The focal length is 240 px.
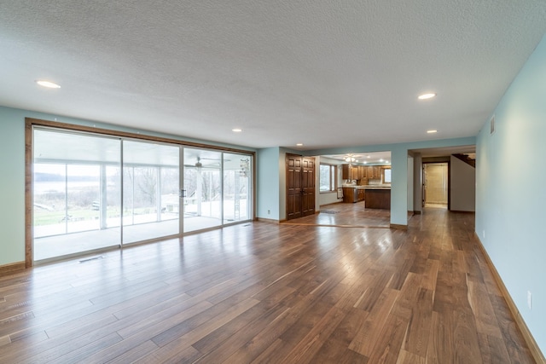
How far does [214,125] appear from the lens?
4.46m

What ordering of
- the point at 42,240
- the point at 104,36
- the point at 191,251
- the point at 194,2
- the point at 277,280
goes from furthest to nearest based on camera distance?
the point at 42,240
the point at 191,251
the point at 277,280
the point at 104,36
the point at 194,2

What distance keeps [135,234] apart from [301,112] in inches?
191

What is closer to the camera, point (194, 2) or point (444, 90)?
point (194, 2)

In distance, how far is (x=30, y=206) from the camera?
3605 millimetres

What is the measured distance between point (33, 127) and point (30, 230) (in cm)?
158

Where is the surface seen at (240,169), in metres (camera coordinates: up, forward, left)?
(0.40, 7.45, 1.03)

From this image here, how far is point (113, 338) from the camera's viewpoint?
6.53ft

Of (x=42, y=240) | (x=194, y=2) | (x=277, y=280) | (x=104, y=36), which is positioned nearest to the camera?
(x=194, y=2)

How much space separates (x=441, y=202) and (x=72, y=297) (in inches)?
579

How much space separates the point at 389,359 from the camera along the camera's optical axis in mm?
1727

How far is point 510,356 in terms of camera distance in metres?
1.75

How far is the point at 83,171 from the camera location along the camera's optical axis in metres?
5.36

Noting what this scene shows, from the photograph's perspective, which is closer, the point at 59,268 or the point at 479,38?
the point at 479,38

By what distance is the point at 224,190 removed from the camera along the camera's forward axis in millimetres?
6824

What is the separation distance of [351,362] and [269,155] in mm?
6210

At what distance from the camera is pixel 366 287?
2895 mm

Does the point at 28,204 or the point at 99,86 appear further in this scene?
the point at 28,204

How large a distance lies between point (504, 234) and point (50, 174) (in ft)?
23.3

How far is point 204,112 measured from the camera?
3.59m

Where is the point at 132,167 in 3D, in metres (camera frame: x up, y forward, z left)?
(0.34, 5.55, 3.27)

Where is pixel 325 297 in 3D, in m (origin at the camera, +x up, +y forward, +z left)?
(-1.29, 2.66, -0.59)

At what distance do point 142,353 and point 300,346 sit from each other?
1207 millimetres
